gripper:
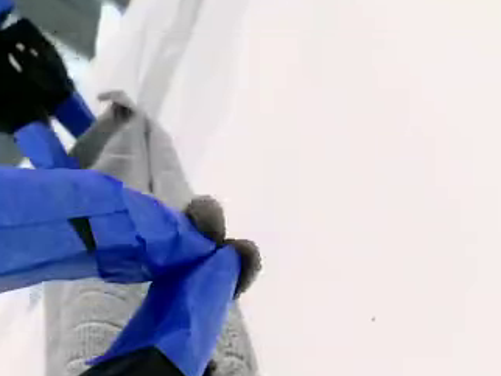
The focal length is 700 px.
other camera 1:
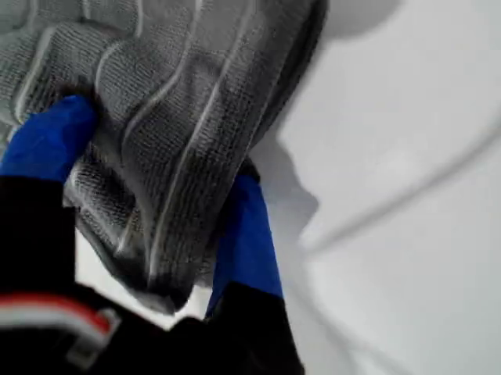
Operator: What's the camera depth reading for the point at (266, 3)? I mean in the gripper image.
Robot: 42.0 cm
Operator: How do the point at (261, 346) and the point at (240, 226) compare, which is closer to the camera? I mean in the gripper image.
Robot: The point at (261, 346)
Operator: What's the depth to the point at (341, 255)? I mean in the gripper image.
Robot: 23.6 cm
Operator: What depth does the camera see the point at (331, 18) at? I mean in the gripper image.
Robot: 33.8 cm
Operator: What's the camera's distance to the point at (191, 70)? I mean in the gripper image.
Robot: 47.2 cm
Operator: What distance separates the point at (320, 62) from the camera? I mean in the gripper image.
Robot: 32.2 cm
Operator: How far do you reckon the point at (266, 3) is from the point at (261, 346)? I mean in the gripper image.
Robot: 24.0 cm
